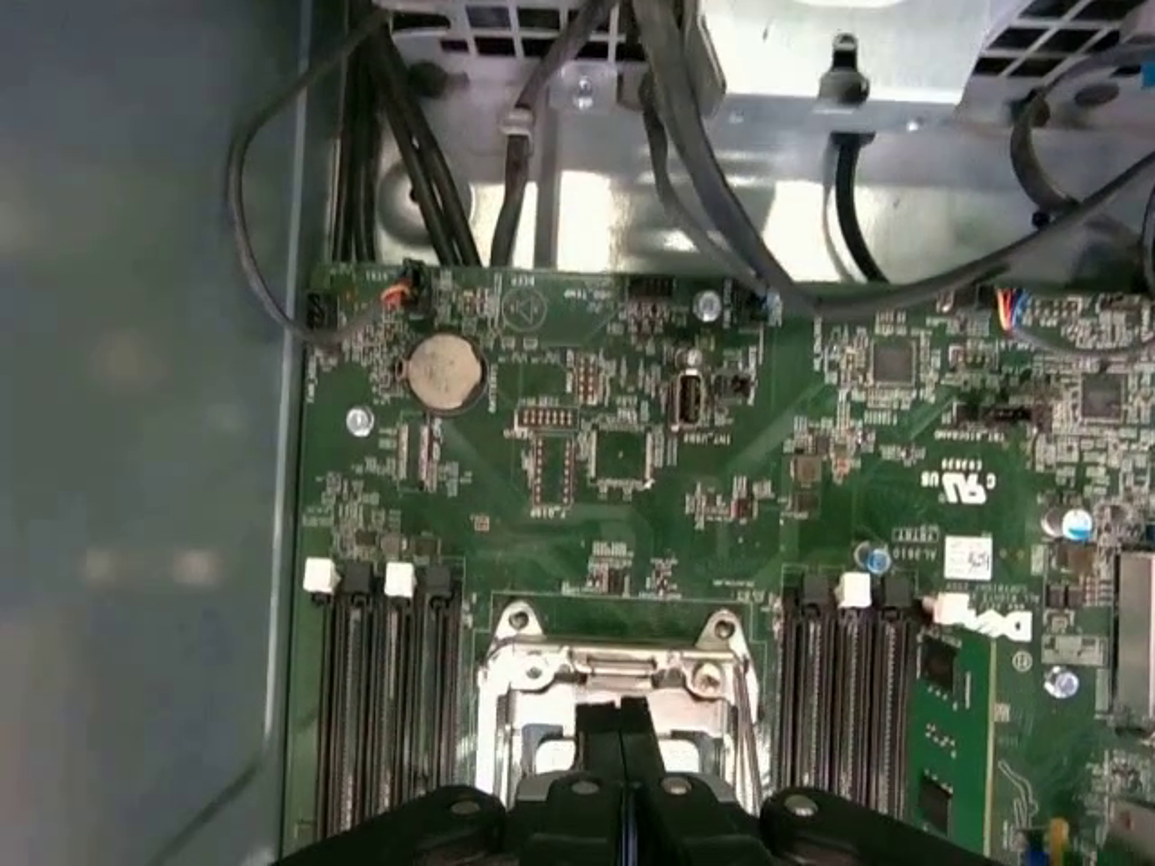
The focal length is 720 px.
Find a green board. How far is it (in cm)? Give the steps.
Location: (915, 437)
Endpoints: (297, 557), (1113, 572)
Size in pixels = √((1113 - 297)² + (572 - 557)²) = 816 px
Actual size ≈ 22.4 cm
Depth = focal length · actual size / size in pixels = 720 · 22.4 / 816 = 19.8 cm
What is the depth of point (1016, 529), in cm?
19.5
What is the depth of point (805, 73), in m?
0.117
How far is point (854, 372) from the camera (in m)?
0.197
